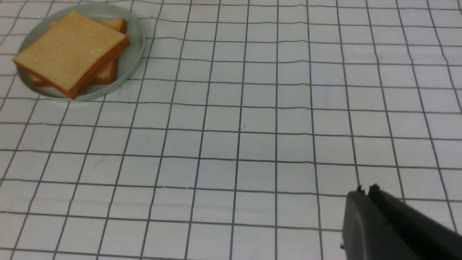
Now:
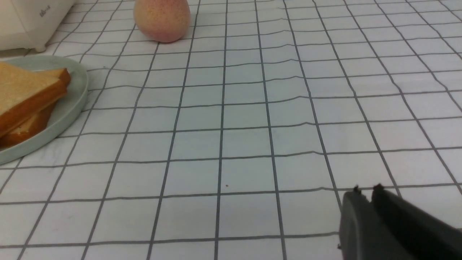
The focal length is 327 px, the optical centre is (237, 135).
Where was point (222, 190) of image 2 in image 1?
[241, 129]
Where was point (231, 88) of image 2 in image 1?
[251, 47]
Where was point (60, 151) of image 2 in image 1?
[132, 91]
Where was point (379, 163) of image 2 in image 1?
[345, 118]
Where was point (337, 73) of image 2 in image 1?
[335, 40]
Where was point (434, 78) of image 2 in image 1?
[407, 51]
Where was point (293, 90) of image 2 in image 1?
[297, 54]
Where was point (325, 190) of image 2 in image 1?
[306, 134]
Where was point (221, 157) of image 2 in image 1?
[242, 106]
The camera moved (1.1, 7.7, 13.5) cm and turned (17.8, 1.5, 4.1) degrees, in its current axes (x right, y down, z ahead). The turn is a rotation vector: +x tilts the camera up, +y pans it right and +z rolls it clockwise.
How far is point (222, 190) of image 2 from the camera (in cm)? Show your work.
In image 1: (241, 129)
Lens distortion: small
Without the rotation = (241, 129) rotated by (-17.8, -1.5, -4.1) degrees = (236, 233)
Shift in y = 233 - 190 = 43 px
Pixels from centre = 233 - 135 = 98 px
Depth = (focal length * move down - pixels from centre * move ahead) / shift = (327 * 7.7 - 98 * 13.5) / 43 = (2517.9 - 1323) / 43 = 1194.9 / 43 = 27.8 cm
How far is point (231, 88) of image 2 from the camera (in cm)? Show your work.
In image 1: (251, 47)
Lens distortion: small
Without the rotation = (251, 47) rotated by (-17.8, -1.5, -4.1) degrees = (240, 150)
Shift in y = 150 - 88 = 62 px
Pixels from centre = 150 - 135 = 15 px
Depth = (focal length * move down - pixels from centre * move ahead) / shift = (327 * 7.7 - 15 * 13.5) / 62 = (2517.9 - 202.5) / 62 = 2315.4 / 62 = 37.3 cm
